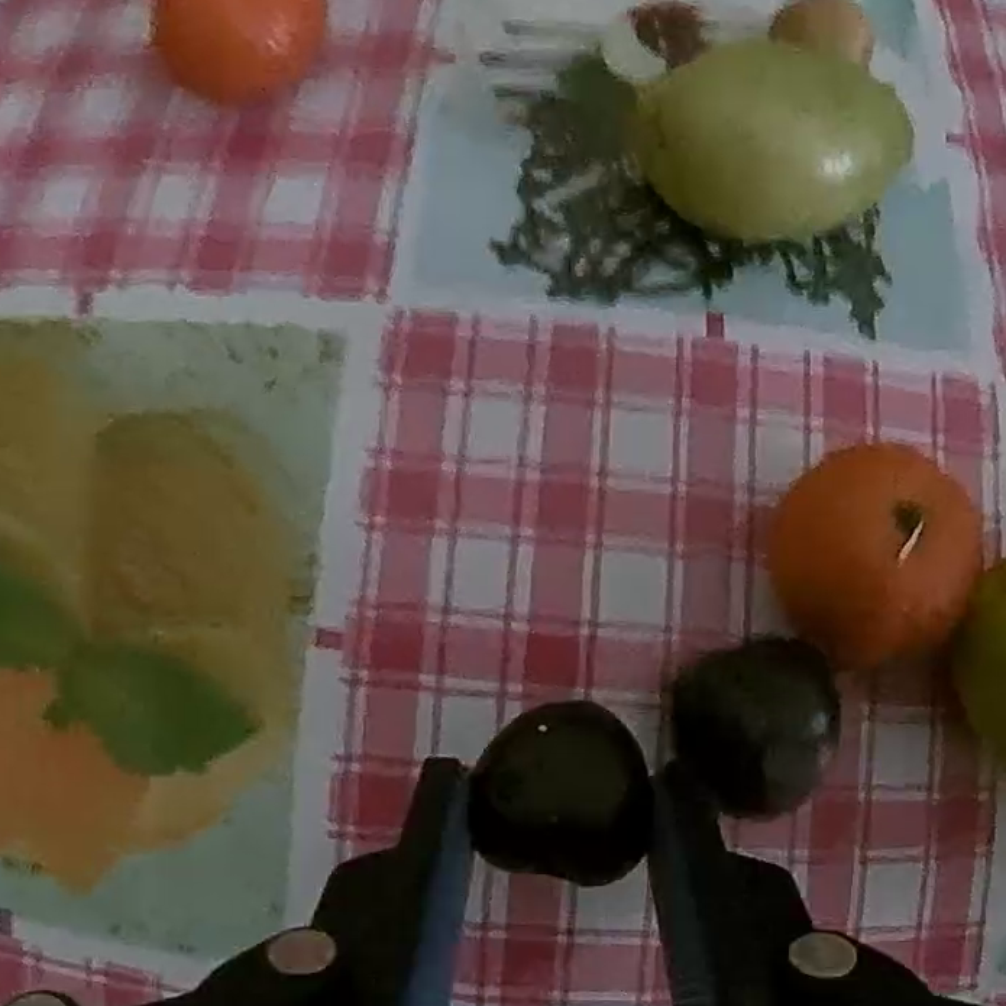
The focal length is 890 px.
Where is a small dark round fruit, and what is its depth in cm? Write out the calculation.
Position in the image: (562, 795)
Edges: (547, 874), (581, 701)
Size in pixels = sqrt((581 - 547)^2 + (874 - 701)^2) = 176 px
Physical size ≈ 2.5 cm
Depth = focal length * physical size / size in pixels = 890 * 2.5 / 176 = 12.6 cm
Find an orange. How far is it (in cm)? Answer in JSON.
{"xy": [241, 10], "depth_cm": 13.9}
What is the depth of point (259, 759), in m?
0.14
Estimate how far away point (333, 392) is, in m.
0.15
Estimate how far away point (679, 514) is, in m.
0.15
